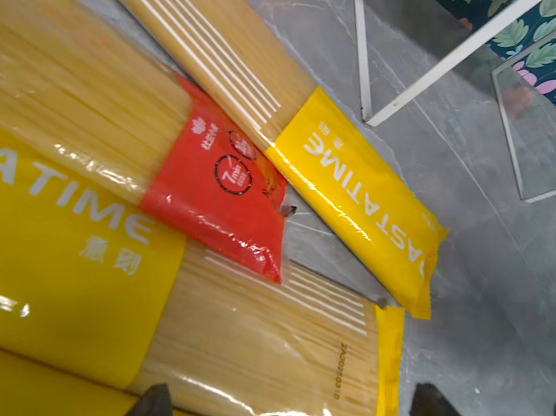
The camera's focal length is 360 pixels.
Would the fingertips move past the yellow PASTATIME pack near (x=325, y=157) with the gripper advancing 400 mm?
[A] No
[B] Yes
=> [B] Yes
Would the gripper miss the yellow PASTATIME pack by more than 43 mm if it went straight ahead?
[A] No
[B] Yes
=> [A] No
